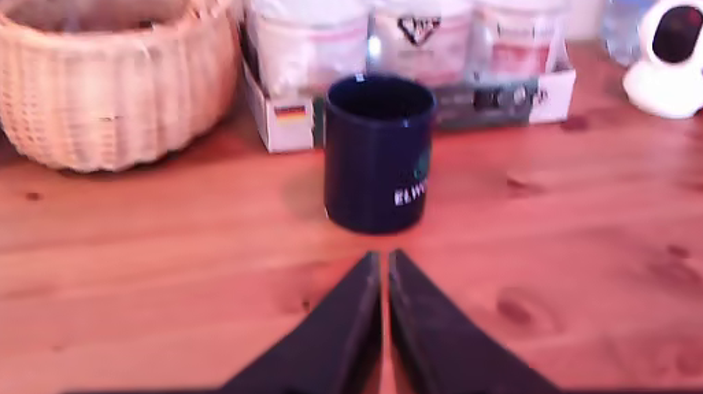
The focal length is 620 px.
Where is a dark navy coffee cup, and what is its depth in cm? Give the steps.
Pixel: (370, 171)
Edges: (378, 233), (380, 76)
Apparent span = √((380 − 378)² + (233 − 76)²) = 157 px
Physical span ≈ 12.0 cm
Distance from the camera = focal length × physical span / apparent span = 620 × 12.0 / 157 = 47.4 cm
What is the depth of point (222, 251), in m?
0.429
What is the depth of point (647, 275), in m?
0.426
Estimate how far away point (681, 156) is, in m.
0.569
